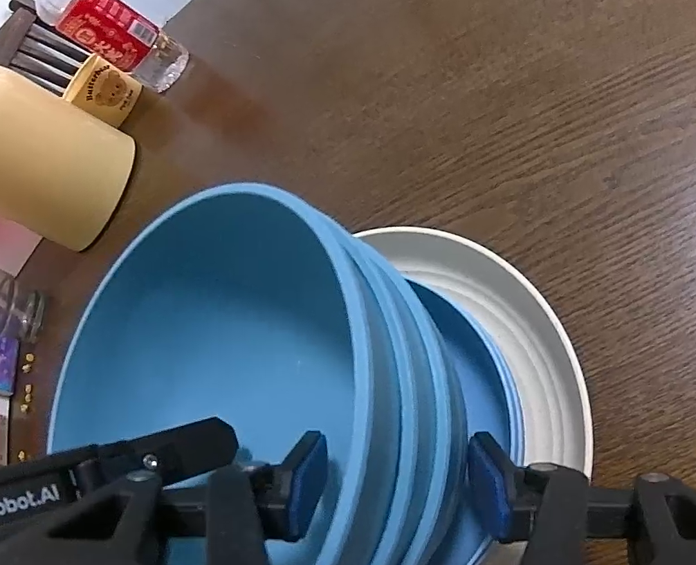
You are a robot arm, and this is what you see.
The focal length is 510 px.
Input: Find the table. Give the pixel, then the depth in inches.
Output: column 603, row 101, 8.9 inches
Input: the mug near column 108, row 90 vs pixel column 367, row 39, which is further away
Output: Comparing how far the mug near column 108, row 90 and pixel column 367, row 39 are from the camera, the farther is the mug near column 108, row 90.
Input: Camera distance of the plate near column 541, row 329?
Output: Seen from the camera, the plate near column 541, row 329 lies at a depth of 7.4 inches.
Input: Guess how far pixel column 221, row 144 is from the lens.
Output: Looking through the camera, pixel column 221, row 144 is about 15.9 inches away.
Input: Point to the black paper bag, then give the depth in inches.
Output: I can't spot any black paper bag.
